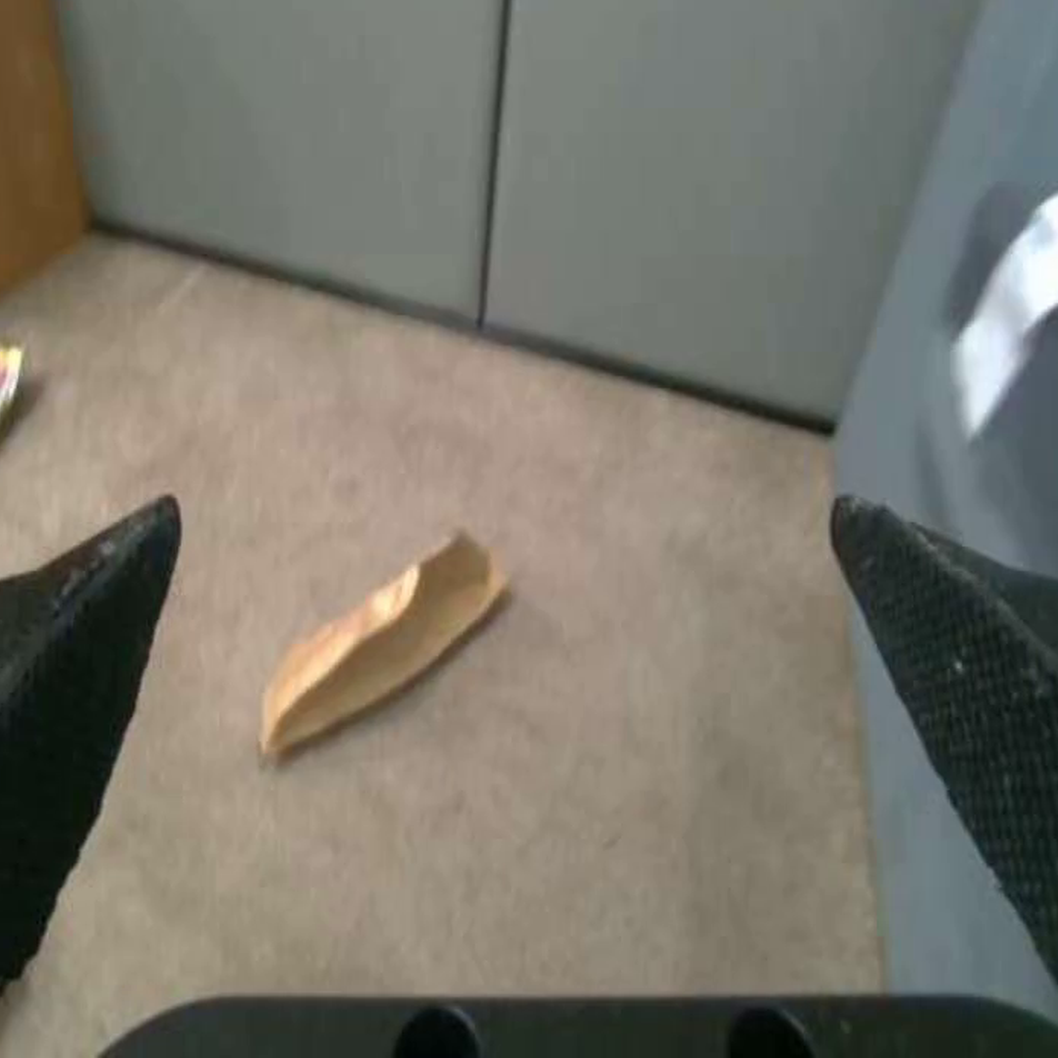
Find the depth of the flattened brown paper scrap seen at x=382, y=640. Answer in millimeters. -> 536
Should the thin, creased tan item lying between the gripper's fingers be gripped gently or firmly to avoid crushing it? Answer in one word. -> Gently
Sanity check: how long is the flattened brown paper scrap seen at x=382, y=640 really, in millimeters? -> 223
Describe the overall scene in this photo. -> A gripper with two dark, textured fingers looks down at a beige floor where a folded tan item lies. Grey panels with a dark seam stand behind it, with a wood-toned surface at the upper left and a blue-grey surface on the right. Part of a shiny, colourful object peeks in at the left edge.
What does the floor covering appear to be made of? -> Short-pile carpet fabric
